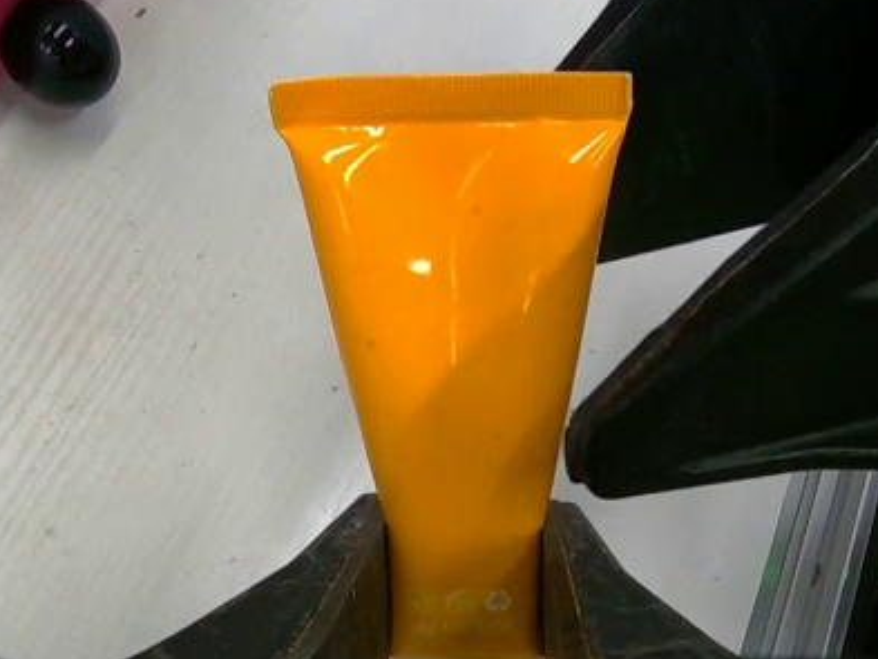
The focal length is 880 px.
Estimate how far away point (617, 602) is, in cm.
9.7
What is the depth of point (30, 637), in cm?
23.1
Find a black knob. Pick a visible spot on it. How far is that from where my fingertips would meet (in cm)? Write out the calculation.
Where the fingertips would meet: at (469, 520), depth: about 14.9 cm
Black knob: at (56, 48), depth: about 23.0 cm
Ahead = object depth - fingertip depth = 23.0 - 14.9 = 8.1 cm
Right of the fingertips: about -11.3 cm
Down from the fingertips: about -11.6 cm
Straight-line distance = sqrt(ahead^2 + right^2 + down^2) = sqrt(8.1^2 + (-11.3)^2 + (-11.6)^2) = 18.1 cm
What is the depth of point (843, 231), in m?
0.09
